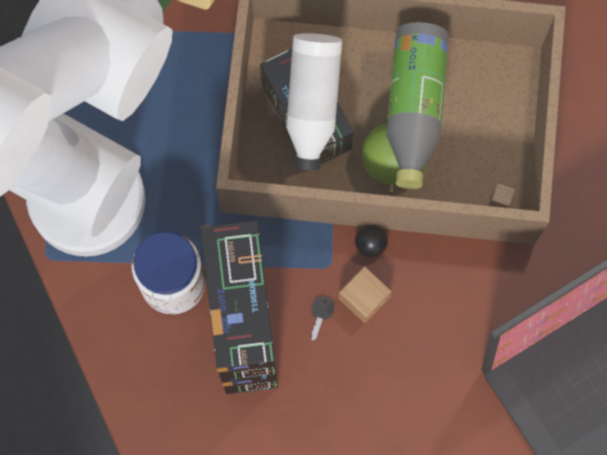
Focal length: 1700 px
Q1. Where along the depth axis is the key located at (321, 312), counting from the camera? [meters] Tell me briefly.
A1. 2.03 m.

Q2. Where along the depth axis is the spot at pixel (171, 392), counting from the camera? [meters] Tell me briefly.
A2. 2.01 m.

Q3. Where along the depth axis is the cube located at (502, 196), counting from the camera? [meters] Tell me briefly.
A3. 2.03 m.

Q4. Where along the depth axis is the spot at pixel (67, 361), counting from the camera? [meters] Tell me briefly.
A4. 2.76 m.

Q5. Where along the depth axis is the bottle located at (313, 96), counting from the camera? [meters] Tell me briefly.
A5. 1.92 m.

Q6. Where along the depth axis is the jar located at (169, 272), counting from the camera? [meters] Tell me briefly.
A6. 1.91 m.

